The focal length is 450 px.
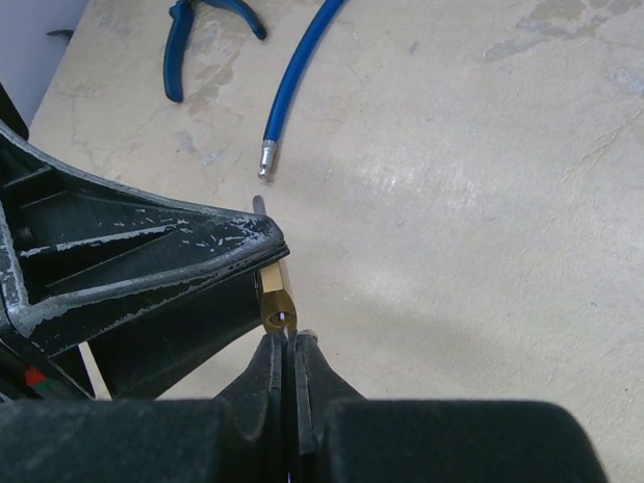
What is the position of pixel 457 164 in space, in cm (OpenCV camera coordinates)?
(8.7, -5.0, 30.0)

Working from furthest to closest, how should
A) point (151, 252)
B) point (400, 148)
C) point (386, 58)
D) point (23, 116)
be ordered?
1. point (23, 116)
2. point (386, 58)
3. point (400, 148)
4. point (151, 252)

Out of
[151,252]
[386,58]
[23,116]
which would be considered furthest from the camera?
[23,116]

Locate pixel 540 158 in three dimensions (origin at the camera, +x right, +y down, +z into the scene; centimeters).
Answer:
(13.1, -5.0, 27.9)

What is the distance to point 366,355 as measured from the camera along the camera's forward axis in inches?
11.41

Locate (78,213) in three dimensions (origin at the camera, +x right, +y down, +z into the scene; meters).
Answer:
(-0.084, -0.010, 0.151)

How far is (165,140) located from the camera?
1.415ft

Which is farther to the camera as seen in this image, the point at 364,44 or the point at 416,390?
the point at 364,44

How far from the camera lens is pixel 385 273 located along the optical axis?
0.300 metres

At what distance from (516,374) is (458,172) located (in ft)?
0.419

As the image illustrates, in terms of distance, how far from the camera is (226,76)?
419mm

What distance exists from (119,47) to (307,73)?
277 mm

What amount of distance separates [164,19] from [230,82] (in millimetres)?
151

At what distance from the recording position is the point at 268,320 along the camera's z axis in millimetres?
153

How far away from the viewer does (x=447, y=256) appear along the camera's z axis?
28.6 centimetres

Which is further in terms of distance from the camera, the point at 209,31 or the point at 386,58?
the point at 209,31

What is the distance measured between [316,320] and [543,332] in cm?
13.9

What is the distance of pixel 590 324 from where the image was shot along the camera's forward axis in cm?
24.4

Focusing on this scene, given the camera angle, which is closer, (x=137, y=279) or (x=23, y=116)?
(x=137, y=279)

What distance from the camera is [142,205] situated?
15.5 centimetres

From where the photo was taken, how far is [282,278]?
0.152m

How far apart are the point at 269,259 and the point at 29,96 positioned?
597 mm

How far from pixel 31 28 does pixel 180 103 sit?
11.68 inches
